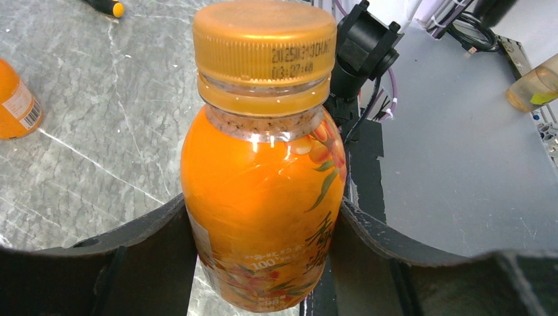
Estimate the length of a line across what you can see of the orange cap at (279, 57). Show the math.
True span ≈ 3.6 cm
Endpoints: (195, 57), (333, 57)
Apparent span = 333 - 195 = 138 px
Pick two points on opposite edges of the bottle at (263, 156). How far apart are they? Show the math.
True span ≈ 5.4 cm
Endpoints: (181, 156), (344, 156)
Apparent span = 344 - 181 = 163 px
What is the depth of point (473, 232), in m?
0.43
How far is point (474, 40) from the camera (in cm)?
66.5
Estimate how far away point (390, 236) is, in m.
0.09
